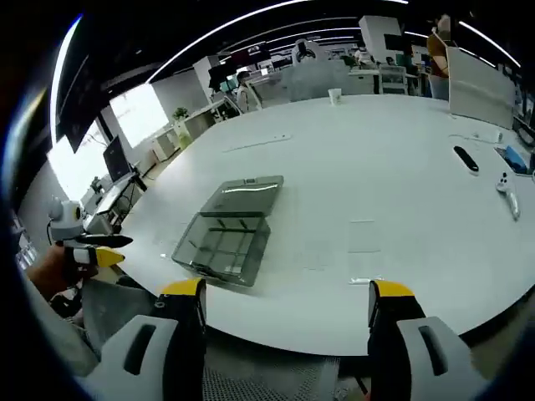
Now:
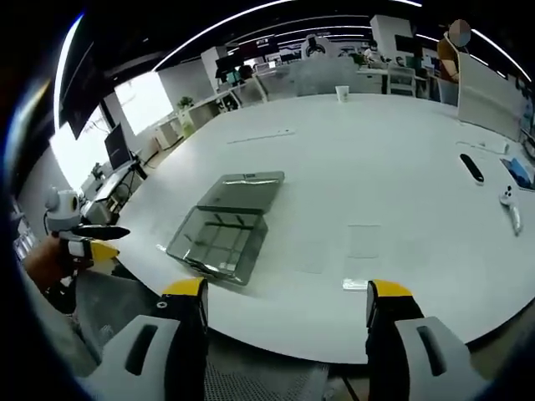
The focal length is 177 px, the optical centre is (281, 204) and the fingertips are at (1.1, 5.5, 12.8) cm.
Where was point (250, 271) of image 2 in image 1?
[255, 272]
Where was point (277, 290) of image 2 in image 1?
[283, 289]
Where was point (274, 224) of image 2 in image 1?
[276, 226]
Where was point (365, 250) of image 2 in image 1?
[366, 246]
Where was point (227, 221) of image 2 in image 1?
[230, 226]
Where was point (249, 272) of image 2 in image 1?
[254, 273]
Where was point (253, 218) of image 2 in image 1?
[256, 221]
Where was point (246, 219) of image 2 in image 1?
[248, 222]
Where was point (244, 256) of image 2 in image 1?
[249, 258]
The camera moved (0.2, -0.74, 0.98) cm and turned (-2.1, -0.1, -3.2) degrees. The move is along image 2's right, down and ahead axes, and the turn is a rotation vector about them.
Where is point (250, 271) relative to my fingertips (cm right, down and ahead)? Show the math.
Match in image 1: (255, 272)
Lens distortion: small
Corrected for the turn = (255, 272) rotated by (2.1, 0.1, 3.2) degrees = (252, 263)
Shift in y = 263 - 271 = -8 px, too small to triangulate
Estimated depth ≈ 24.9 cm
Right of the camera ≈ -4.7 cm
Down from the camera ≈ 10.1 cm
Offset = (right, down, depth) - fingertips = (-4.7, 10.1, 24.9) - (1.1, 5.5, 12.8) = (-5.8, 4.6, 12.1) cm
Between the fingers? no
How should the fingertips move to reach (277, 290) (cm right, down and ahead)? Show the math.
Match in image 1: (283, 289)
Lens distortion: small
Corrected for the turn = (283, 289) rotated by (2.1, 0.1, 3.2) degrees = (279, 281)
Shift in y = 281 - 290 = -9 px, too small to triangulate
Estimated depth ≈ 22.5 cm
Right of the camera ≈ -0.5 cm
Down from the camera ≈ 12.0 cm
Offset = (right, down, depth) - fingertips = (-0.5, 12.0, 22.5) - (1.1, 5.5, 12.8) = (-1.6, 6.5, 9.7) cm
Between the fingers? no
